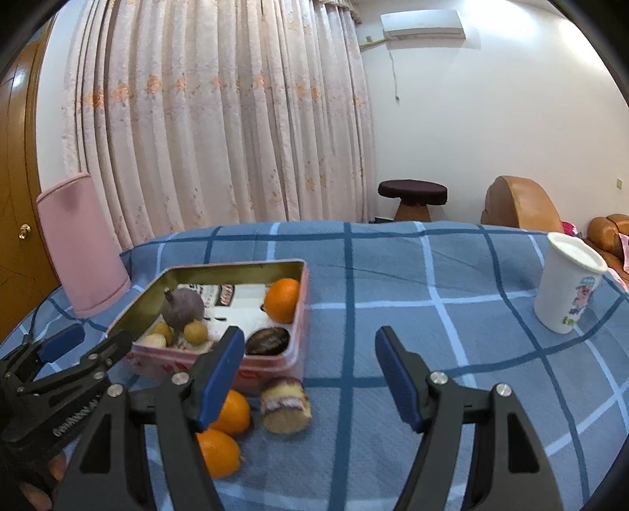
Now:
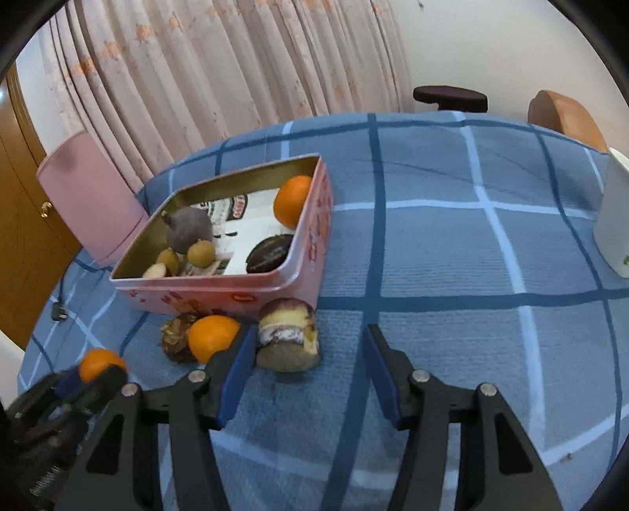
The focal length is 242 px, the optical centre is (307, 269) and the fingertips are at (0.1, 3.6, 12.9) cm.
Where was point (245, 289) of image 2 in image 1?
[251, 368]
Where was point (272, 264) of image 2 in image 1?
[271, 351]
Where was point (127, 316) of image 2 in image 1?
[115, 374]
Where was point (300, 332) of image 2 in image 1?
[299, 401]
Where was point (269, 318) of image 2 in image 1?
[273, 391]
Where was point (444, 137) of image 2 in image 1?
[405, 247]
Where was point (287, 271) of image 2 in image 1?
[289, 357]
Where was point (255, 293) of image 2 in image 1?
[260, 371]
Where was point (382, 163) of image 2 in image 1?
[353, 269]
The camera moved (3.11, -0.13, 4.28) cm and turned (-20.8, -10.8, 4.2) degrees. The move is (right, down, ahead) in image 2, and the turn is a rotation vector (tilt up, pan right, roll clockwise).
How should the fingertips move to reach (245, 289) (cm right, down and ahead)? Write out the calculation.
Match in image 1: (251, 368)
Lens distortion: small
Corrected for the turn = (251, 368) rotated by (20.8, 10.8, -4.2) degrees = (304, 276)
Parallax in x = 304 − 245 = 59 px
Pixels from centre = 304 − 307 = -3 px
Depth = (focal length × move right − pixels from centre × move ahead) ÷ parallax = (242 × 3.11 − (-3) × 4.28) ÷ 59 = (752.62 − (-12.84)) ÷ 59 = 765.46 ÷ 59 = 13.0 cm
Right of the camera = (x − centre x) × depth ÷ focal length = (245 − 307) × 13.0 ÷ 242 = -3.3 cm
Down from the camera = (y − centre y) × depth ÷ focal length = (289 − 269) × 13.0 ÷ 242 = 1.1 cm
From the fingertips = (right, down, depth) − fingertips = (-3.3, 1.1, 13.0) − (0.1, 3.6, 12.9) = (-3.4, -2.5, 0.1) cm
Between the fingers? no
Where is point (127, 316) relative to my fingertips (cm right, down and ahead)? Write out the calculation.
Match in image 1: (115, 374)
Lens distortion: too large to triangulate
Depth by eye ≈ 20.4 cm
Right of the camera ≈ -19.4 cm
Down from the camera ≈ 5.1 cm
From the fingertips = (right, down, depth) − fingertips = (-19.4, 5.1, 20.4) − (0.1, 3.6, 12.9) = (-19.5, 1.5, 7.5) cm
Between the fingers? no
